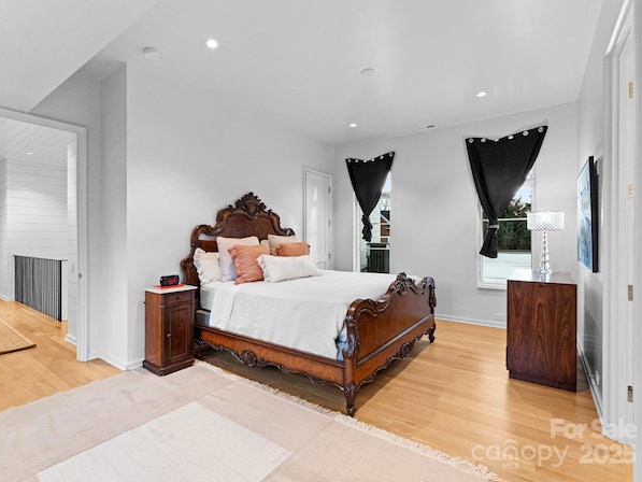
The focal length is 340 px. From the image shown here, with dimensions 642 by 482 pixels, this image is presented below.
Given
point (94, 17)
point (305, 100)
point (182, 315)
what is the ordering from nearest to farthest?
point (94, 17) < point (182, 315) < point (305, 100)

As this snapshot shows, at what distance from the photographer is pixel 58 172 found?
6916 mm

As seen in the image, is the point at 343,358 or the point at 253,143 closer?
the point at 343,358

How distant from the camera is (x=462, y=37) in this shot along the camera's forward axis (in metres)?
2.74

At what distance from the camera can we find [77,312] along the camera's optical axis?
3.44 m

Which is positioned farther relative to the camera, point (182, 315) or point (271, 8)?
point (182, 315)

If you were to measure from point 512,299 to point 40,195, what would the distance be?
8.33m

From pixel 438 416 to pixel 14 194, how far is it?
26.4 ft

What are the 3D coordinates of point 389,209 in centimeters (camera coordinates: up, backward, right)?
(52, -561, 113)

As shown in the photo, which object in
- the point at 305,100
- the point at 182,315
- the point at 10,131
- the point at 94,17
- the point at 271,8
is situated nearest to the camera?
the point at 94,17

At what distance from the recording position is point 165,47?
2839 millimetres

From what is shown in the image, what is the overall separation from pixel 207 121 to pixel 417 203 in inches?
127

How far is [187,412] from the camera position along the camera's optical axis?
2.39m

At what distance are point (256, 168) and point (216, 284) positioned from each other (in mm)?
1778

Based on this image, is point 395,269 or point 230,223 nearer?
point 230,223

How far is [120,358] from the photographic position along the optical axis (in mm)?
3209

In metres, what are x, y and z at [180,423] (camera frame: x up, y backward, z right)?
(-1.21, -2.25, -0.94)

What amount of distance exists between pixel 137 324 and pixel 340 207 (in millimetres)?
3810

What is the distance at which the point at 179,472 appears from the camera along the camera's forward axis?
1792mm

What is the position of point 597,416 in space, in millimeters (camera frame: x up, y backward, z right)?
(-1214, -2366, 1908)

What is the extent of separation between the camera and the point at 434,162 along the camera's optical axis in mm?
5094

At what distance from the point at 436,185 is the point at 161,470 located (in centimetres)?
464

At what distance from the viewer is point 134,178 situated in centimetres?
316
